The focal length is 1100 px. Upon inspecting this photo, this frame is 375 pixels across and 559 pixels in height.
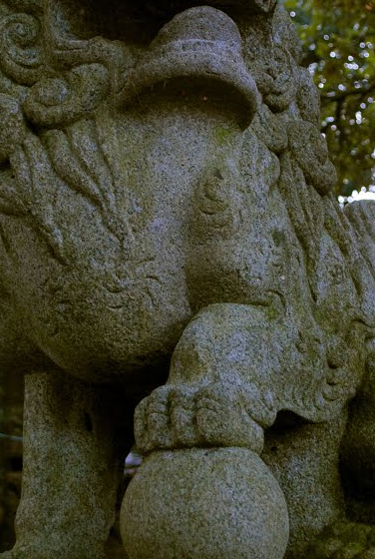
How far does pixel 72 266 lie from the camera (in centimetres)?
264

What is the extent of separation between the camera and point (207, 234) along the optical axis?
2691 millimetres

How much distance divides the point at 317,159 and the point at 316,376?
66 centimetres

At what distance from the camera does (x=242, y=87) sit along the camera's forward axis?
276 centimetres

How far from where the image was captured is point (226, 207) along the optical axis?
107 inches

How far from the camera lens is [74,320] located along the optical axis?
265cm

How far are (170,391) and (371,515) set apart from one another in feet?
2.53

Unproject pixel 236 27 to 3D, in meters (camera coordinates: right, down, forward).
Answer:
(0.13, -0.69, 2.96)

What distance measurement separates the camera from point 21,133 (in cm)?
277

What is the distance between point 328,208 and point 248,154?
386 millimetres

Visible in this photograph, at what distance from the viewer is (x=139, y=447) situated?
2471 millimetres

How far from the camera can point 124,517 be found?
2420 millimetres

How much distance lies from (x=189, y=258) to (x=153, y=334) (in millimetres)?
212

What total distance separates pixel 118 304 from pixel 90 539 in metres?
0.68

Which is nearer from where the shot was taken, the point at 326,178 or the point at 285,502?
the point at 285,502

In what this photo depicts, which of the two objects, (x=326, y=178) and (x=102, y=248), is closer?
(x=102, y=248)

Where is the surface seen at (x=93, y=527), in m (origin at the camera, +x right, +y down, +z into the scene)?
(-0.25, 0.65, 2.91)

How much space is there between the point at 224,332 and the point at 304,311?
0.35 metres

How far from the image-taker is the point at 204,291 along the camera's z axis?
2.70m

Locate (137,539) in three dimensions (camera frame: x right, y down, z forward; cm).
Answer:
(-11, 55, 236)
